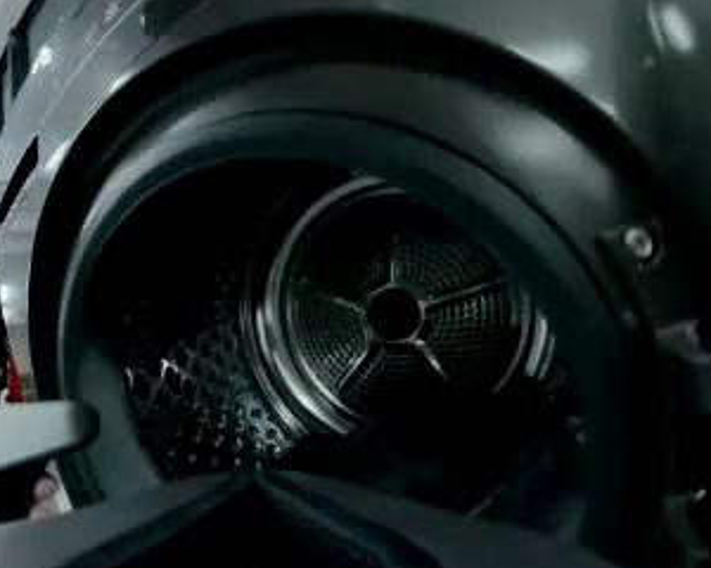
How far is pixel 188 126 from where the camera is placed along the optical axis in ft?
0.558

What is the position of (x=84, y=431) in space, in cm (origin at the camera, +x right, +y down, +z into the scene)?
(-12.4, 7.2, 12.7)

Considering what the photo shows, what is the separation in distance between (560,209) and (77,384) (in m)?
0.372

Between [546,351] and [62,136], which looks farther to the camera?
[546,351]

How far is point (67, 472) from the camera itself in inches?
10.00

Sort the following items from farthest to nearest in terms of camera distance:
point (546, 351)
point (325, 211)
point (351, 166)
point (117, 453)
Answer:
point (325, 211), point (546, 351), point (117, 453), point (351, 166)

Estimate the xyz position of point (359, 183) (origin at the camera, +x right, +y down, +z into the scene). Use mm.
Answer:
(10, -174, 619)

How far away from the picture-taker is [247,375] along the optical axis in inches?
25.09

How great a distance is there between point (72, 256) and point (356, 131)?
0.236 metres

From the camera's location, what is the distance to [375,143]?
0.470 ft

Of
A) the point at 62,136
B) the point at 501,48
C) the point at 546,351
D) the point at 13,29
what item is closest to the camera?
the point at 501,48

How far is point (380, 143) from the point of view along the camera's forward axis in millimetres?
143

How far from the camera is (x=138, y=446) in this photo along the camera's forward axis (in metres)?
0.317

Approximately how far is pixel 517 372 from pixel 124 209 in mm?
592

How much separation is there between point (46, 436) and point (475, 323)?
0.587 metres

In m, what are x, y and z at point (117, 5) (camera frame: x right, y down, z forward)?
(-0.137, -0.184, 0.159)

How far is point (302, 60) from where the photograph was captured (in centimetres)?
14.4

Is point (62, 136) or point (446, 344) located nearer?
point (62, 136)

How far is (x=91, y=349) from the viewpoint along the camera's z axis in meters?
0.269

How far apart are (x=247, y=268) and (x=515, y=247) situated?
59.8cm

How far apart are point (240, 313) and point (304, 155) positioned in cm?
56.2

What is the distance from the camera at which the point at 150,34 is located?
152 millimetres

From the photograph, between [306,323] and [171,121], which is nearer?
[171,121]
